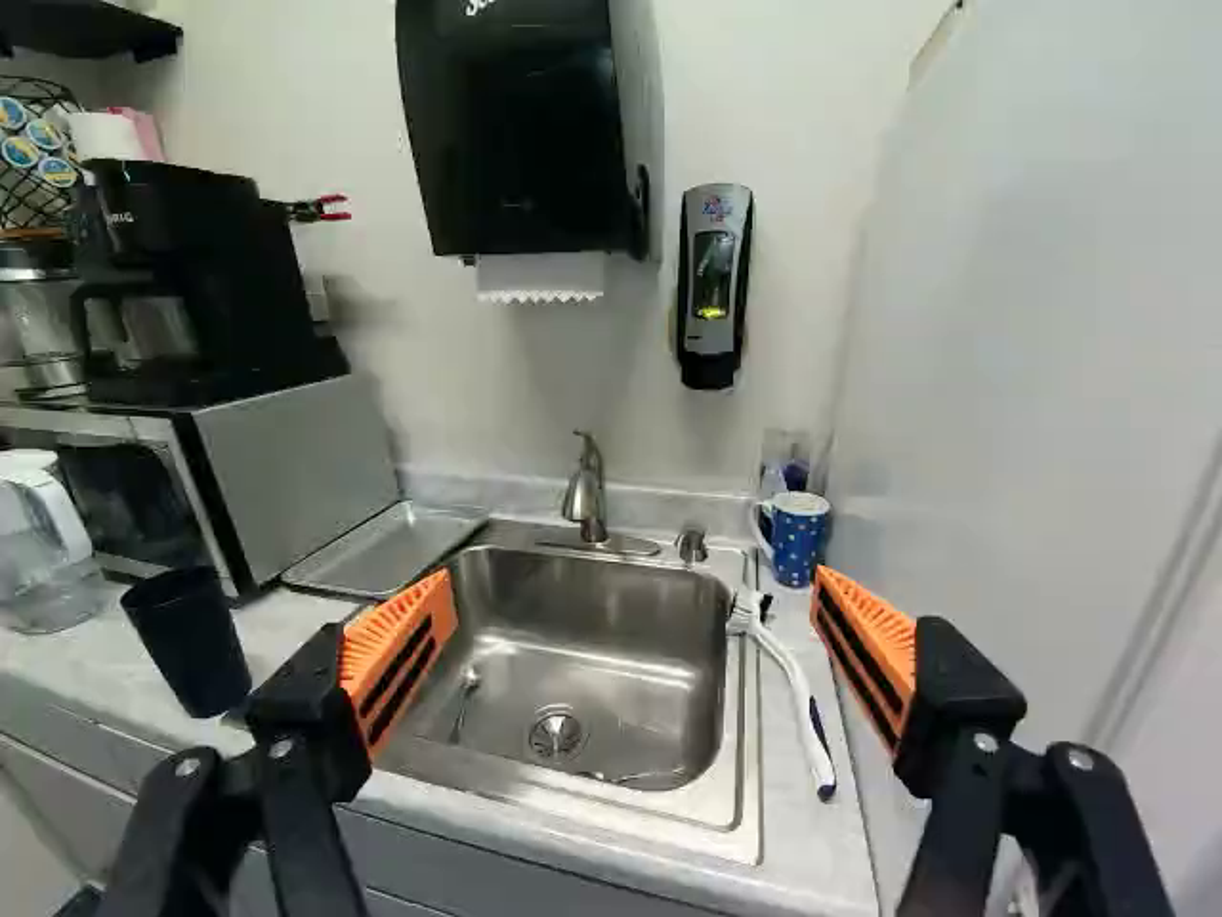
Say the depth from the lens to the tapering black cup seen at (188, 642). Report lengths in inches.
About 20.3 inches.
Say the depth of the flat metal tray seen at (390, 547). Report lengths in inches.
About 35.7 inches.
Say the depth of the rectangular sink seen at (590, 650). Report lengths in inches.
About 35.4 inches.
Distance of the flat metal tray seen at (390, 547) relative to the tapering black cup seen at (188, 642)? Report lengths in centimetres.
About 39.7 centimetres.
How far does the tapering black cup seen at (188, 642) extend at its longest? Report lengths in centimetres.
About 18.9 centimetres.
